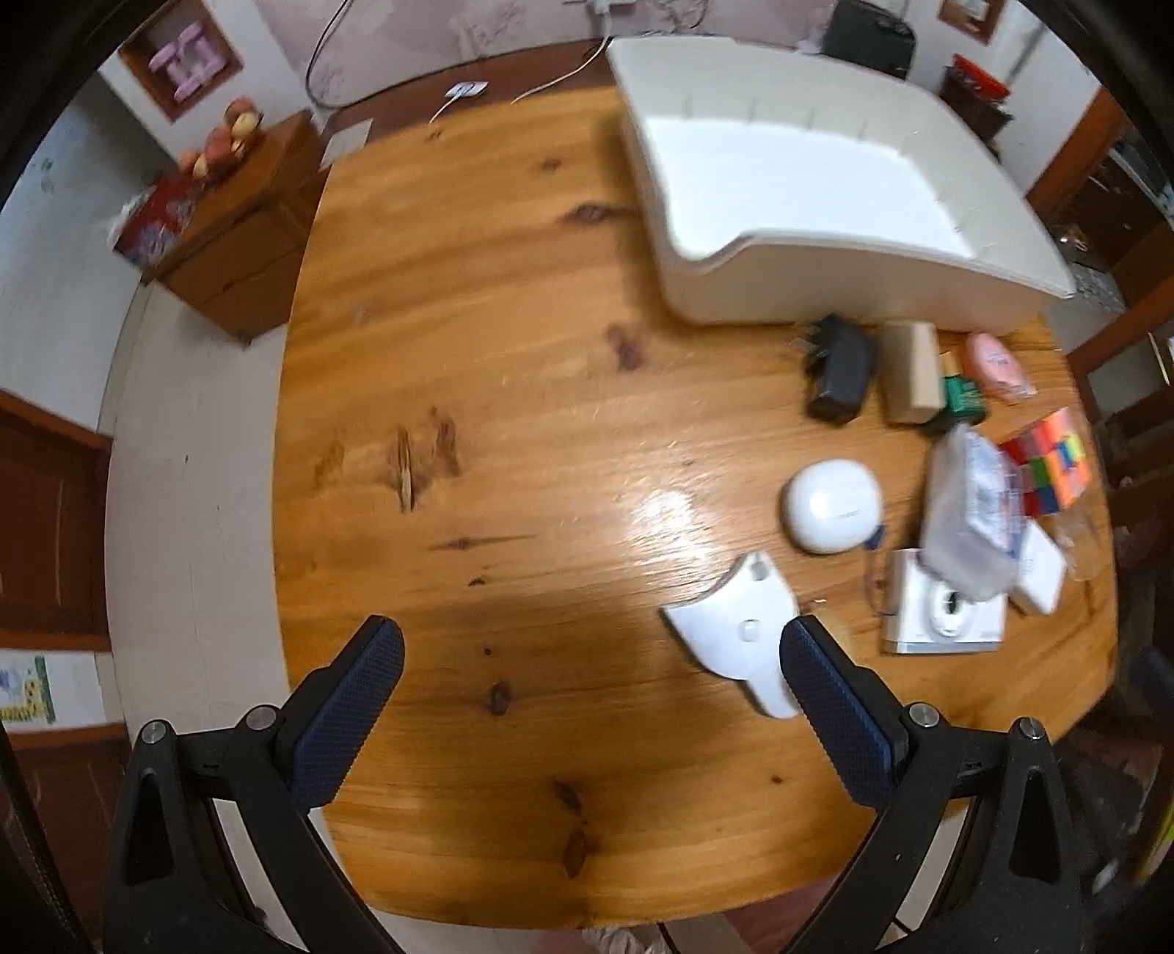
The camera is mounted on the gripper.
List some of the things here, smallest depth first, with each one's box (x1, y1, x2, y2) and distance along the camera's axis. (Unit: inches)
1. white digital camera: [885, 549, 1007, 654], 6.9 in
2. beige rectangular block: [879, 321, 945, 424], 7.4 in
3. black power adapter: [806, 313, 877, 425], 8.0 in

